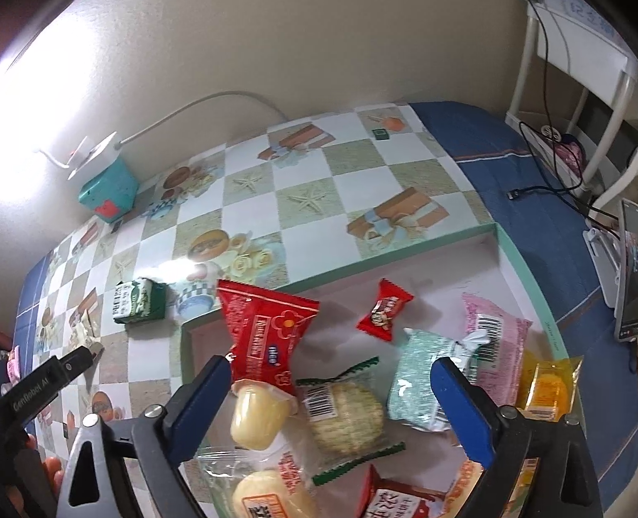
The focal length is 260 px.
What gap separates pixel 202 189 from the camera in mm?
312

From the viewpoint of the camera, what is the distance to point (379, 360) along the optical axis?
17.4cm

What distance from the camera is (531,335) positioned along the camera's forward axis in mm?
157

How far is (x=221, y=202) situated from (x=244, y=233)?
6.7 cm

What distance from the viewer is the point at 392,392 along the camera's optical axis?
0.143 m

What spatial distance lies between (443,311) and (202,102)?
15.94 inches

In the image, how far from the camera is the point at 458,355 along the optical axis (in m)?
0.122

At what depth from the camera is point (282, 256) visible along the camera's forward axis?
23.5 centimetres

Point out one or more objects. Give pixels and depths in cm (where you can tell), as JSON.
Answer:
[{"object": "pale green packet", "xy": [424, 384], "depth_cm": 12.9}, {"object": "yellow jelly cup", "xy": [255, 419], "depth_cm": 12.8}, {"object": "pink packet", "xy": [496, 345], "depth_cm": 13.1}, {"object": "yellow packet", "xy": [548, 386]}, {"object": "small red candy", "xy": [385, 313], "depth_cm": 17.8}, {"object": "clear wrapper", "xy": [345, 415]}]

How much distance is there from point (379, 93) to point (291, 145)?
179 mm

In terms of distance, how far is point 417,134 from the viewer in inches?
12.01

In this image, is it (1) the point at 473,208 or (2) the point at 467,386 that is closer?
(2) the point at 467,386

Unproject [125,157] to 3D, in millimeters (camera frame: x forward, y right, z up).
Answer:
(316, -326, 182)

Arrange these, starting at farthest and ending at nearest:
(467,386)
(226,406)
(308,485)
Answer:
(226,406), (308,485), (467,386)

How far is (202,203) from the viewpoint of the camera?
0.297 meters

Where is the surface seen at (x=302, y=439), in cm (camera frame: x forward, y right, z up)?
(13.3, -1.2, -11.4)

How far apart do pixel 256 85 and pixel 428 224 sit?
0.304 meters

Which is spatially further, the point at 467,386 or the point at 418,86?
the point at 418,86
